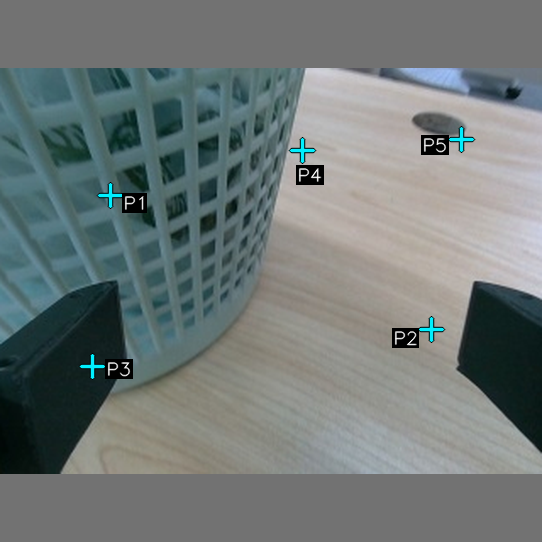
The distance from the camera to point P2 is 0.196 meters.
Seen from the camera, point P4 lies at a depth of 0.315 meters.
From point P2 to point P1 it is 0.169 meters.
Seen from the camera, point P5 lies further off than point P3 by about 0.264 meters.
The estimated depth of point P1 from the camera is 0.093 meters.
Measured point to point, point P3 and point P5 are 0.363 meters apart.
